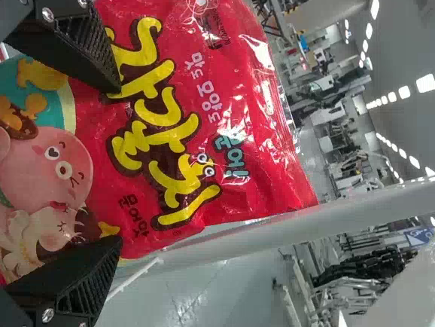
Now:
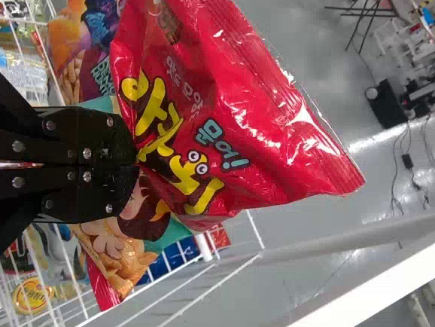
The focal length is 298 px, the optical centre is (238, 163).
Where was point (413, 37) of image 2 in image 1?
[291, 58]
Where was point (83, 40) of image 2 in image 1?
out of view
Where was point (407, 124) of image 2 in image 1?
hidden
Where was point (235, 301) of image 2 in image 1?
[110, 314]
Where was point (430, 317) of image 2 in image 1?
[296, 304]
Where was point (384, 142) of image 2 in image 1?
hidden
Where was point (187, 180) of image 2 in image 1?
moved
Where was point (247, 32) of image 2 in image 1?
moved
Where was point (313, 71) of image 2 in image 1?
hidden
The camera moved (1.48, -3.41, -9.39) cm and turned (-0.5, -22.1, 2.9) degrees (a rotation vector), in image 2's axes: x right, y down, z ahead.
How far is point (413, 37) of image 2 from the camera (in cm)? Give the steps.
Match in image 1: (291, 58)
Lens distortion: small
Corrected for the turn = (291, 58) rotated by (0.5, 22.1, -2.9) degrees = (419, 32)
Disparity in x = 419 - 413 = 6 px, too small to triangulate
Depth ≈ 493.9 cm
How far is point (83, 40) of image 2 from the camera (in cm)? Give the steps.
Match in image 1: out of view, so can't triangulate
Depth ≈ 30.6 cm
